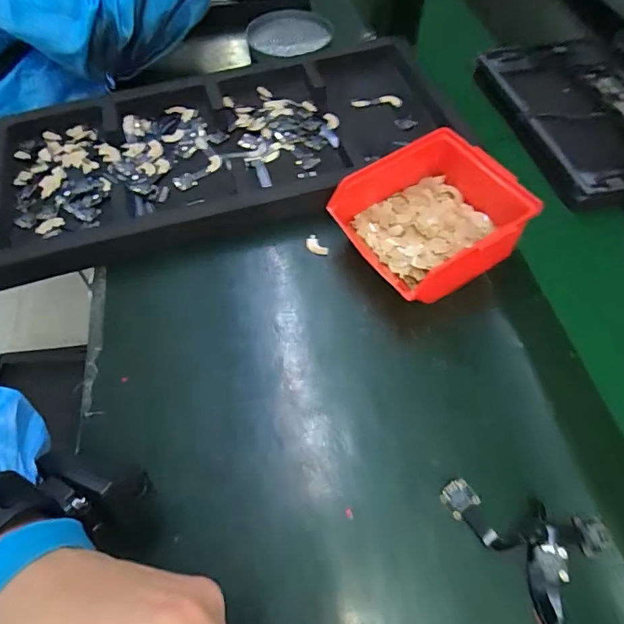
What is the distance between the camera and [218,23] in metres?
0.62

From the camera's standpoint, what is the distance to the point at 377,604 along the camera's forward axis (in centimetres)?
29.8

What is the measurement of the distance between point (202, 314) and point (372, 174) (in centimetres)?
19.0

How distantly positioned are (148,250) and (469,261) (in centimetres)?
28.2

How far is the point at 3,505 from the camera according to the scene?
226 millimetres

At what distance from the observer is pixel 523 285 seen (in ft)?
1.30

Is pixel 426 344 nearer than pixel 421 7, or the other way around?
pixel 426 344

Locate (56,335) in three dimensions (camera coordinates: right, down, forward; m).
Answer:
(-0.621, 0.056, 1.107)

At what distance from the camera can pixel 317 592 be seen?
0.30m

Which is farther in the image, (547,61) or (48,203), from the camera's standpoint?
(547,61)

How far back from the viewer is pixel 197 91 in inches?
19.76

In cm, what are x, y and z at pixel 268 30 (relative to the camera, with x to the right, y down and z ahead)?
(-5.9, -37.8, 59.6)

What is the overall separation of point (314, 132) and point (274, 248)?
152 mm

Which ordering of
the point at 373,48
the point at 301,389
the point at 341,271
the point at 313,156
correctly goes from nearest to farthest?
the point at 301,389, the point at 341,271, the point at 313,156, the point at 373,48

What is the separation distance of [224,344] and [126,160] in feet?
0.79

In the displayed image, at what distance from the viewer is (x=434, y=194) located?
0.42m

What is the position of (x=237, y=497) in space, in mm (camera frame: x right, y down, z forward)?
(-52, 127, 322)

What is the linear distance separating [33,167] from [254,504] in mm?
405

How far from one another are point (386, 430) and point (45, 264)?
0.33 meters

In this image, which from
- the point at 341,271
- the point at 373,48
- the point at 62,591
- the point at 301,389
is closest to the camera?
the point at 62,591

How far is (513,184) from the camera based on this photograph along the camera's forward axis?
37.8cm

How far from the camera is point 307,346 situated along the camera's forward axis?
381 millimetres

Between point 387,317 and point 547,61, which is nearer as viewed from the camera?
point 387,317
